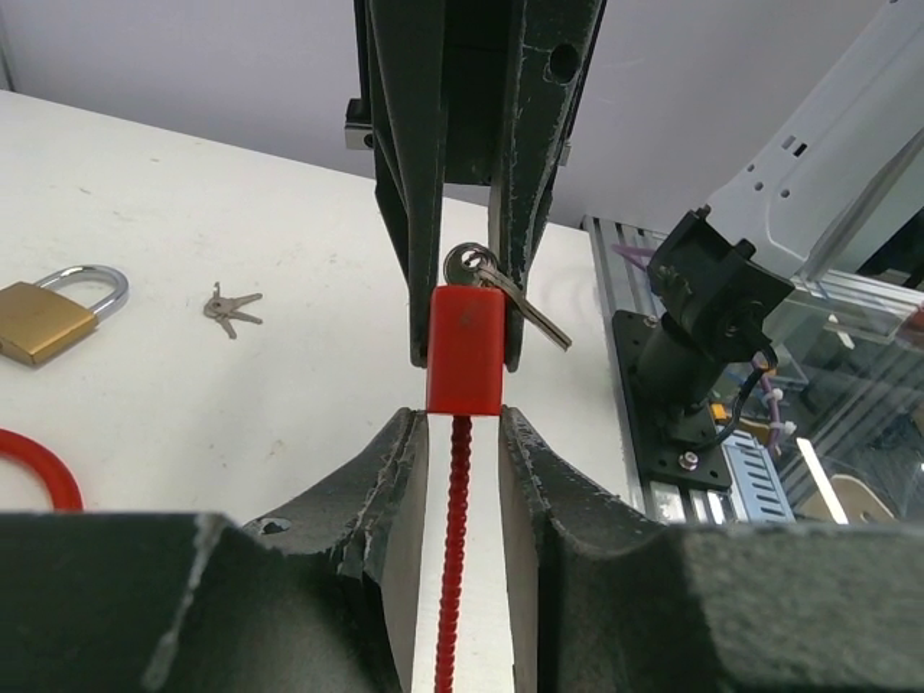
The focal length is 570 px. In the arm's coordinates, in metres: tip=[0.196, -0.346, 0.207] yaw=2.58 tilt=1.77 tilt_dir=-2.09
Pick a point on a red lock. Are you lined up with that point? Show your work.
Red lock: at (467, 314)
Spot straight below the gripper: (463, 420)
Gap right in the image ≈ -0.005 m
Gap up in the image ≈ 0.003 m
Image right, in the arm's axes = (cos(yaw), sin(yaw)) = (cos(2.58), sin(2.58)) = (-0.846, 0.533)
Image up, in the arm's axes = (-sin(yaw), cos(yaw)) = (-0.533, -0.846)
Move = gap right * image right + gap up * image up = -0.005 * (-0.846, 0.533) + 0.003 * (-0.533, -0.846) = (0.003, -0.005) m
Target = tip + move = (0.196, -0.346) + (0.003, -0.005) = (0.199, -0.351) m
Distance to move = sqrt(0.003^2 + (-0.005)^2) = 0.006 m
Lined up (within 0.02 m)? 0.006 < 0.02, so yes
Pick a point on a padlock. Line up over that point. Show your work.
Padlock: at (39, 321)
Spot straight below the gripper: (463, 420)
Gap right in the image ≈ -0.255 m
Gap up in the image ≈ 0.192 m
Image right, in the arm's axes = (cos(yaw), sin(yaw)) = (cos(2.58), sin(2.58)) = (-0.846, 0.533)
Image up, in the arm's axes = (-sin(yaw), cos(yaw)) = (-0.533, -0.846)
Move = gap right * image right + gap up * image up = -0.255 * (-0.846, 0.533) + 0.192 * (-0.533, -0.846) = (0.113, -0.298) m
Target = tip + move = (0.196, -0.346) + (0.113, -0.298) = (0.309, -0.644) m
Distance to move = sqrt(0.113^2 + (-0.298)^2) = 0.319 m
Lined up before the move (within 0.02 m)? 0.319 >= 0.02, so no
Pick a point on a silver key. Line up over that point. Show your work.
Silver key: at (220, 309)
Spot straight below the gripper: (463, 420)
Gap right in the image ≈ -0.160 m
Gap up in the image ≈ 0.253 m
Image right, in the arm's axes = (cos(yaw), sin(yaw)) = (cos(2.58), sin(2.58)) = (-0.846, 0.533)
Image up, in the arm's axes = (-sin(yaw), cos(yaw)) = (-0.533, -0.846)
Move = gap right * image right + gap up * image up = -0.160 * (-0.846, 0.533) + 0.253 * (-0.533, -0.846) = (0.001, -0.299) m
Target = tip + move = (0.196, -0.346) + (0.001, -0.299) = (0.197, -0.645) m
Distance to move = sqrt(0.001^2 + (-0.299)^2) = 0.299 m
Lined up before the move (within 0.02 m)? 0.299 >= 0.02, so no
